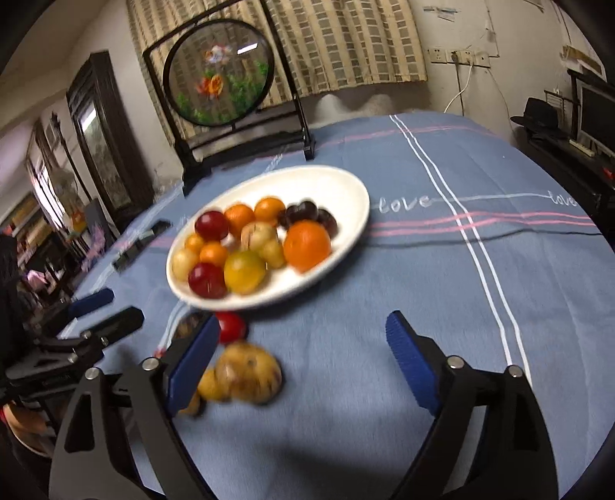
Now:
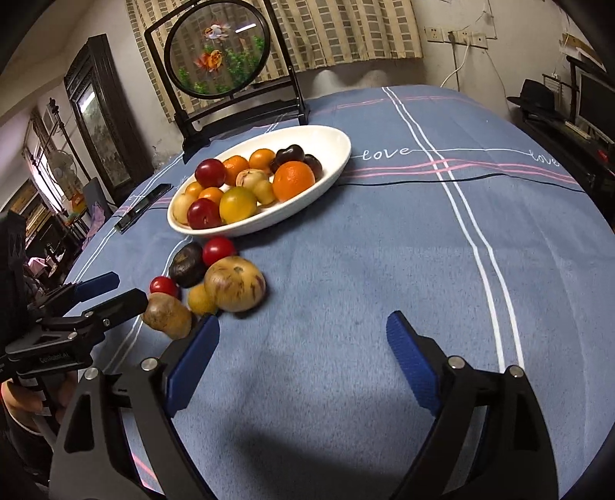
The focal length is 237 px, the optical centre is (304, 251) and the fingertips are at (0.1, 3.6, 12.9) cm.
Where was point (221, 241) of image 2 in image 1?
[228, 318]
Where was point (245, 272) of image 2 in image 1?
[260, 365]
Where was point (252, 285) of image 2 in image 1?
[269, 383]
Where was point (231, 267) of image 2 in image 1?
[244, 360]
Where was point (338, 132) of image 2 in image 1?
[351, 177]
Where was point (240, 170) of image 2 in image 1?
[245, 223]
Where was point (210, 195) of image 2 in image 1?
[213, 254]
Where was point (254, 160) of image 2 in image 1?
[260, 210]
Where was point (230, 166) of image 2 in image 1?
[234, 216]
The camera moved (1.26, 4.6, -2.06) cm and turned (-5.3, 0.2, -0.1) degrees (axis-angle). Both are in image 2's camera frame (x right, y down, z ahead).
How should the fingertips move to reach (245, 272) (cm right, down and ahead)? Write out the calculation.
Match in image 1: (260, 365)
Lens distortion: too large to triangulate
Estimated depth ~ 16.1 cm
Right of the camera = (x - centre x) * depth / focal length = (245 - 304) * 16.1 / 237 = -4.0 cm
Down from the camera = (y - centre y) * depth / focal length = (272 - 251) * 16.1 / 237 = 1.4 cm
Offset = (right, down, depth) - fingertips = (-4.0, 1.4, 16.1) - (0.1, 3.6, 12.9) = (-4.1, -2.2, 3.2) cm
Between the fingers? no
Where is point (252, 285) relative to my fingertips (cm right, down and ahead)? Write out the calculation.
Match in image 1: (269, 383)
Lens distortion: too large to triangulate
Estimated depth ~ 15.9 cm
Right of the camera = (x - centre x) * depth / focal length = (252 - 304) * 15.9 / 237 = -3.5 cm
Down from the camera = (y - centre y) * depth / focal length = (285 - 251) * 15.9 / 237 = 2.3 cm
Offset = (right, down, depth) - fingertips = (-3.5, 2.3, 15.9) - (0.1, 3.6, 12.9) = (-3.6, -1.3, 3.0) cm
Between the fingers? no
